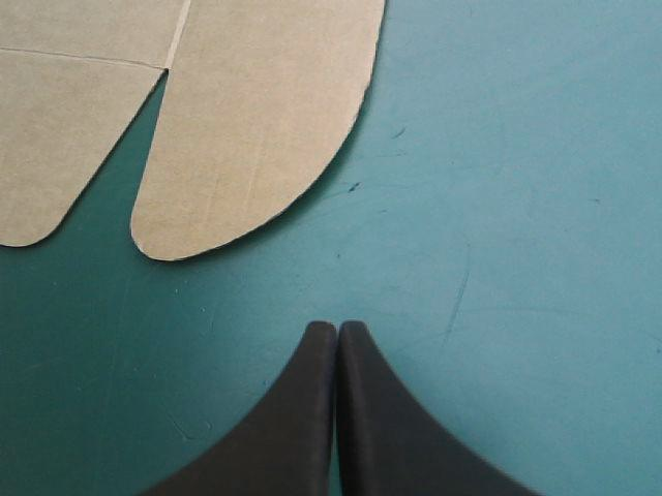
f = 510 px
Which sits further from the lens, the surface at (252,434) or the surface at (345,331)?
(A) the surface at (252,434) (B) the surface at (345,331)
(B)
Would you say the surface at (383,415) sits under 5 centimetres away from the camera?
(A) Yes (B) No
(B)
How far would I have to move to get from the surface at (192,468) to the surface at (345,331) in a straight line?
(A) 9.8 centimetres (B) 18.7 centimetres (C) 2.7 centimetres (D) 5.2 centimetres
(D)
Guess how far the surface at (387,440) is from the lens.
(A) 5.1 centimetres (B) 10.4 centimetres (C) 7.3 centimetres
(C)
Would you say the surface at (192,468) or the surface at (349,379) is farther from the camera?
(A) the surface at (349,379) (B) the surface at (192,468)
(A)
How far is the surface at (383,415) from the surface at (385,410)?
0.2 centimetres.
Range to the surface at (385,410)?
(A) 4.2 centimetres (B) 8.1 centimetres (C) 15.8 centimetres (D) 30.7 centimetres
(B)
